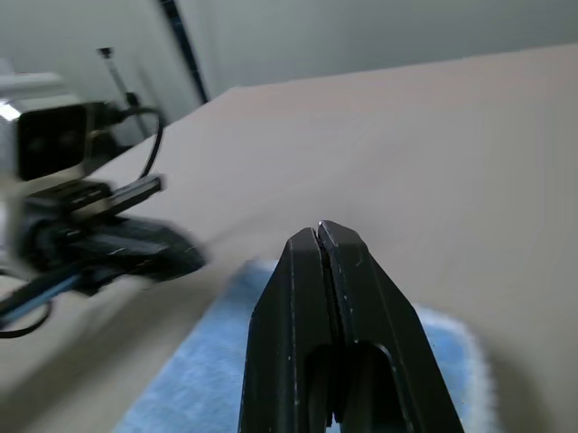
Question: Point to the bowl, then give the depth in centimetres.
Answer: This image doesn't seem to have a bowl in it.

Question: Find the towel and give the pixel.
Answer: 198,360

